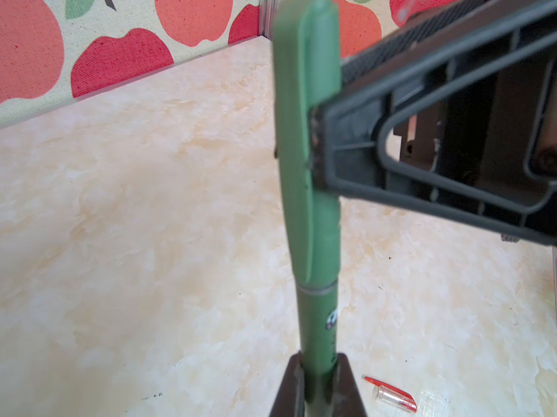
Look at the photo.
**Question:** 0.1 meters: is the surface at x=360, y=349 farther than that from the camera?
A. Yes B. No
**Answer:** A

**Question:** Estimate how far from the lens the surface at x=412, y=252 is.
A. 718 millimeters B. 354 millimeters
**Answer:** B

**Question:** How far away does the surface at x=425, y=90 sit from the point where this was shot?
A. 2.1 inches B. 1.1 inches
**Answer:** A

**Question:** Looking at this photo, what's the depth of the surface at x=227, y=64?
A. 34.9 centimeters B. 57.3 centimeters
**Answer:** B

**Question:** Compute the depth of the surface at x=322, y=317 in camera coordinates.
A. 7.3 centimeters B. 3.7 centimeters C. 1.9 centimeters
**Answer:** A

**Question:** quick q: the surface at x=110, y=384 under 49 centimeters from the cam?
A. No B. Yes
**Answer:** B

